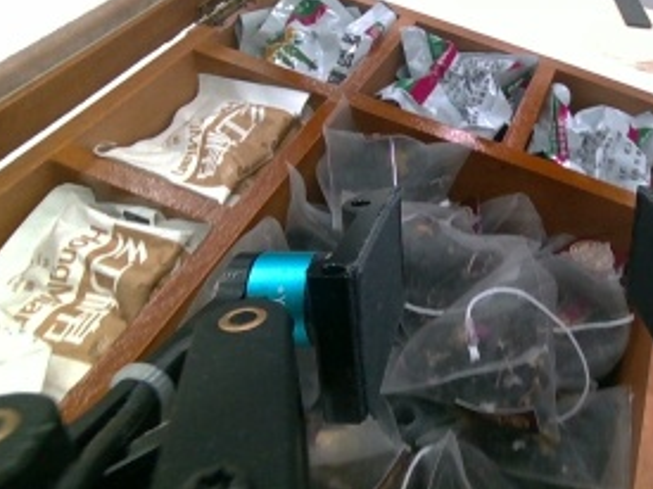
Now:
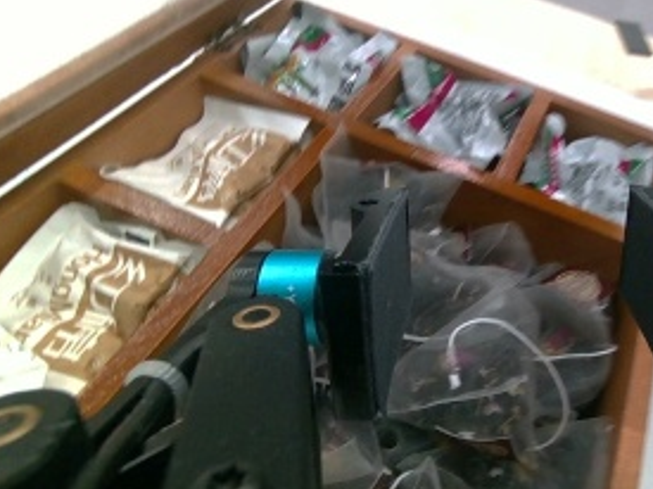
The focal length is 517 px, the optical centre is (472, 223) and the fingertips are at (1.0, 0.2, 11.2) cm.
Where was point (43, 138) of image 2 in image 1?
[31, 116]
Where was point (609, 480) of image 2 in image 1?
[634, 450]
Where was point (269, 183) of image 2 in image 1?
[271, 159]
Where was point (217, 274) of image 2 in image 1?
[222, 250]
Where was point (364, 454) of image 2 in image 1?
[384, 430]
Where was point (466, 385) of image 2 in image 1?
[485, 357]
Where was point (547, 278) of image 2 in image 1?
[560, 249]
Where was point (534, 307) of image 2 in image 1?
[551, 276]
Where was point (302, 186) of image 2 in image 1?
[306, 160]
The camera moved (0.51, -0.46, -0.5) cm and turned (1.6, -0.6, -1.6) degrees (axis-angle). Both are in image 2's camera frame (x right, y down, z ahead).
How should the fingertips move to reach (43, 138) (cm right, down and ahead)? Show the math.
Match in image 1: (31, 116)
Lens distortion: small
Corrected for the turn = (31, 116) rotated by (-1.6, 0.6, 1.6) degrees = (46, 120)
Parallax in y = 120 - 138 = -18 px
Pixels from centre = 120 - 223 = -103 px
Depth = (focal length × move down - pixels from centre × move ahead) / parallax = (517 × (-0.46) - (-103) × (-0.5)) / (-18) = (-237.82 - 51.5) / (-18) = -289.32 / (-18) = 16.1 cm
Right of the camera ≈ -13.5 cm
Down from the camera ≈ -2.7 cm
Offset = (right, down, depth) - fingertips = (-13.5, -2.7, 16.1) - (1.0, 0.2, 11.2) = (-14.5, -2.9, 4.9) cm
Would the fingertips close on that exact spot? no
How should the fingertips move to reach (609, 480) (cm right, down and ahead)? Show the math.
Match in image 1: (634, 450)
Lens distortion: small
Corrected for the turn = (634, 450) rotated by (-1.6, 0.6, 1.6) degrees = (635, 473)
Parallax in x = 635 - 609 = 26 px
Pixels from centre = 635 - 472 = 163 px
Depth = (focal length × move right - pixels from centre × move ahead) / parallax = (517 × 0.51 - 163 × (-0.5)) / 26 = (263.67 - (-81.5)) / 26 = 345.17 / 26 = 13.3 cm
Right of the camera = (x - centre x) × depth / focal length = (609 - 472) × 13.3 / 517 = 3.5 cm
Down from the camera = (y - centre y) × depth / focal length = (480 - 223) × 13.3 / 517 = 6.6 cm
Offset = (right, down, depth) - fingertips = (3.5, 6.6, 13.3) - (1.0, 0.2, 11.2) = (2.5, 6.4, 2.1) cm
Would the fingertips close on that exact spot? no
